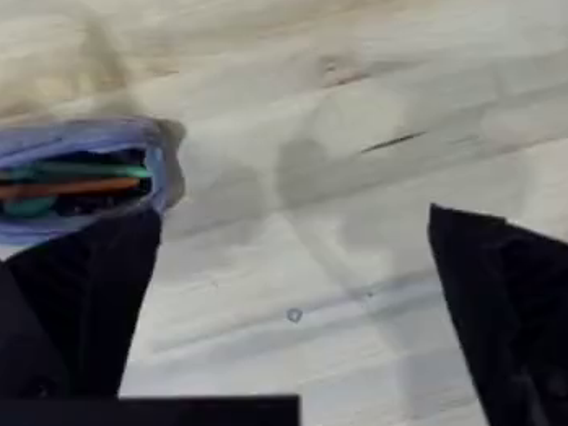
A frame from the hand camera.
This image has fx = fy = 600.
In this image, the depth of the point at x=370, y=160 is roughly 0.496 m.
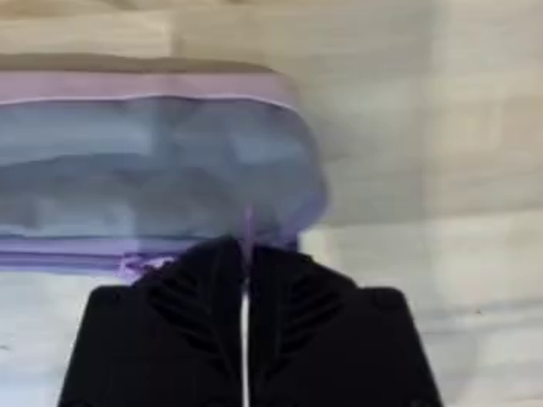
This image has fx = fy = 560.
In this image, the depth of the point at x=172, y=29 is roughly 0.261 m.
